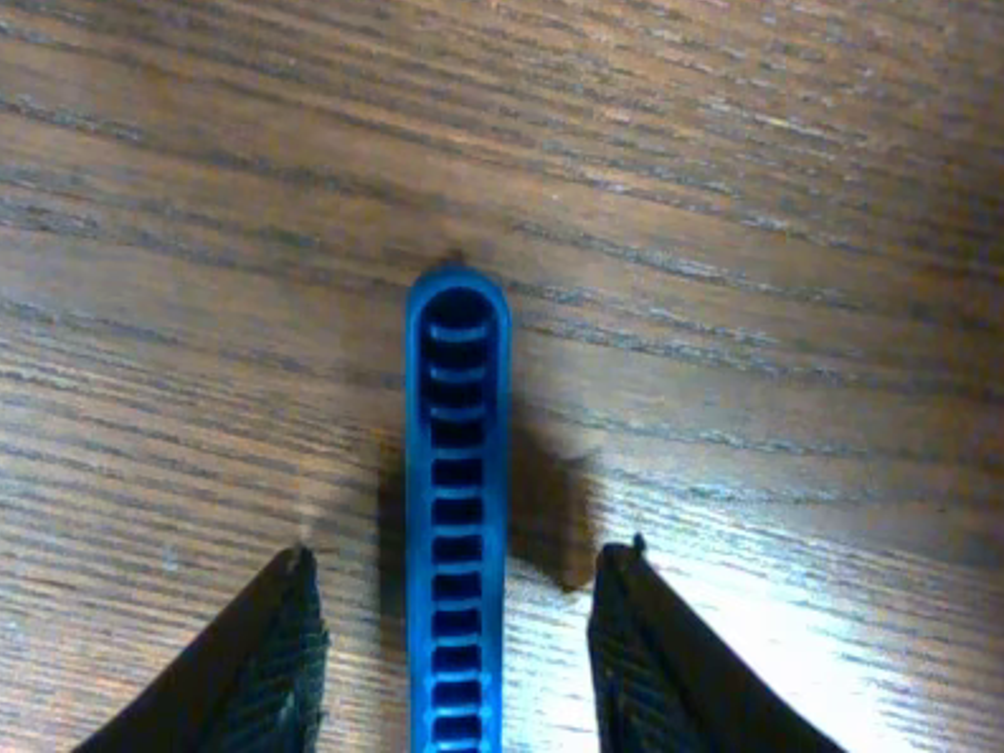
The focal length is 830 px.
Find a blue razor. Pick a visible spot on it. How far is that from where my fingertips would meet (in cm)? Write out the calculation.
Where the fingertips would meet: at (455, 590), depth: about 9.5 cm
Blue razor: at (460, 503), depth: about 9.4 cm
Ahead = object depth - fingertip depth = 9.4 - 9.5 = -0.1 cm
Right of the fingertips: about 0.1 cm
Down from the fingertips: about -1.0 cm
Distance = sqrt(ahead^2 + right^2 + down^2) = sqrt((-0.1)^2 + 0.1^2 + (-1.0)^2) = 1.0 cm
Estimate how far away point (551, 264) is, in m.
0.094
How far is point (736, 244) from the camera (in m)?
0.096
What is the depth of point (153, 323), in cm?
9.0
